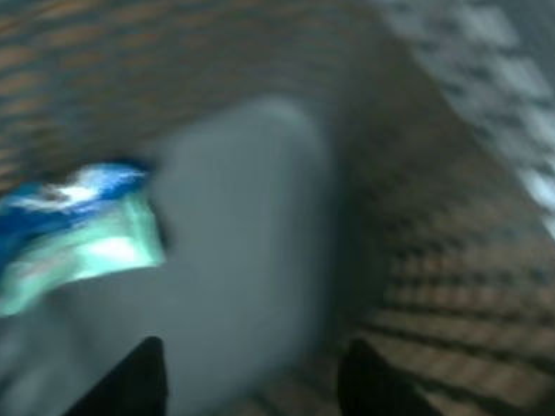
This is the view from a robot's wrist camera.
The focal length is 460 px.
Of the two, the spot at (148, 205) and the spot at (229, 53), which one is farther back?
spot at (148, 205)
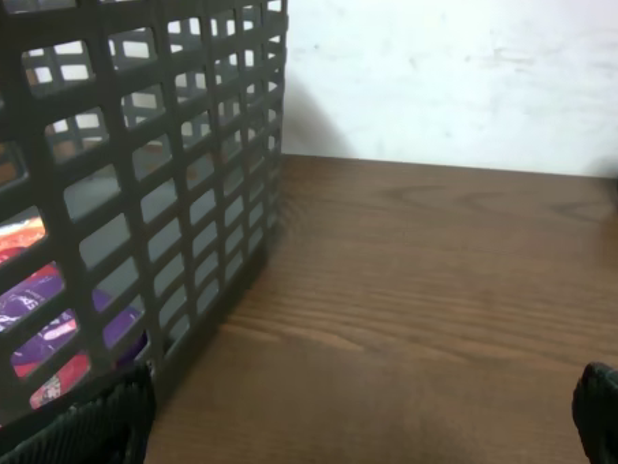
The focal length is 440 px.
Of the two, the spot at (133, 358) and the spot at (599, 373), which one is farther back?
spot at (133, 358)
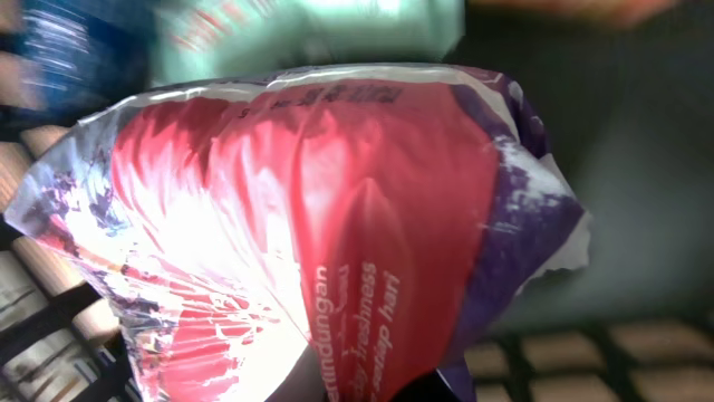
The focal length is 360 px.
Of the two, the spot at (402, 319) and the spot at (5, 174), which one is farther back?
spot at (5, 174)
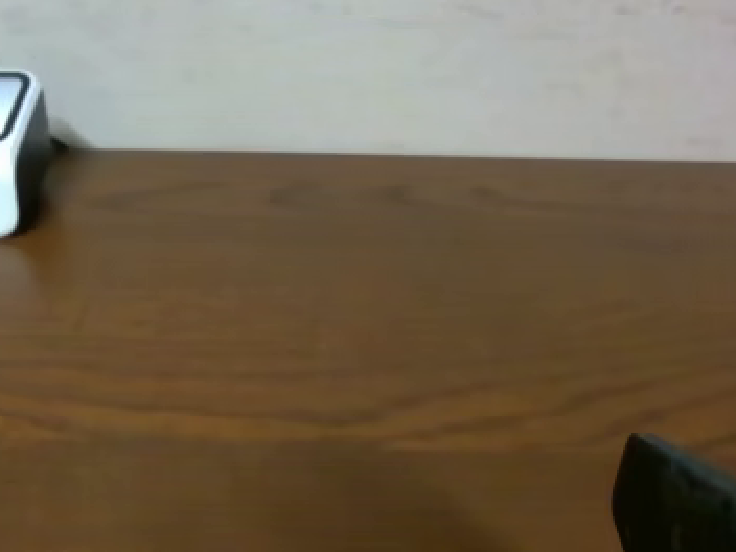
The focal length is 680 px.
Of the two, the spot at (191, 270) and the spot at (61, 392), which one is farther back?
spot at (191, 270)
